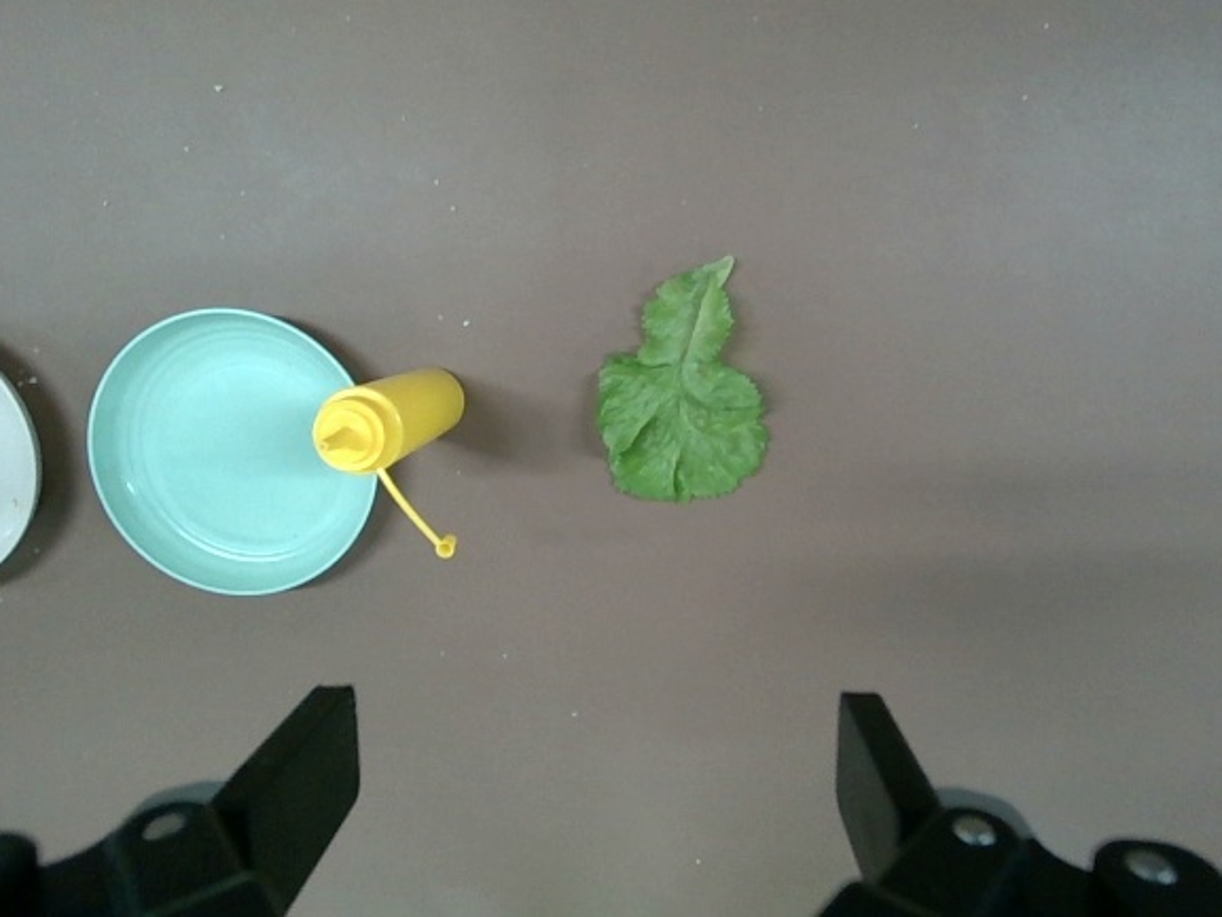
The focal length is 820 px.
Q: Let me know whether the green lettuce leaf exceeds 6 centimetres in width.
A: yes
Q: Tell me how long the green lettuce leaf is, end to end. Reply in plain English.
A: The estimated length of the green lettuce leaf is 14.6 centimetres.
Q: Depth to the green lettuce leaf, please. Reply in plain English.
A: Looking through the camera, the green lettuce leaf is about 55.5 centimetres away.
